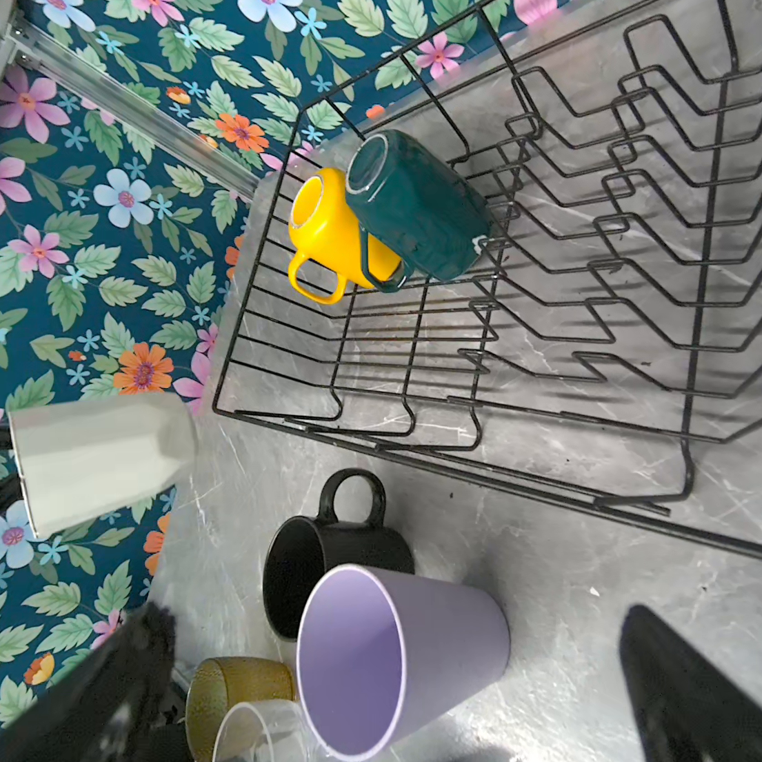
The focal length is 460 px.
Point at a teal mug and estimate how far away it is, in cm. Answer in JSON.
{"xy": [416, 204], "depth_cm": 34.8}
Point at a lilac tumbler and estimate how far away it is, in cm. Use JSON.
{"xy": [365, 690], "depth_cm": 28.9}
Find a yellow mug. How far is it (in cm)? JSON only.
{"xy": [324, 221], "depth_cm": 41.9}
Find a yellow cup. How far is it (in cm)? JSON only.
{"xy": [232, 681], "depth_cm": 39.8}
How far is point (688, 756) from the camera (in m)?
0.071
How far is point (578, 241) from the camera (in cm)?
37.0
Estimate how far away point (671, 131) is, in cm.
34.2
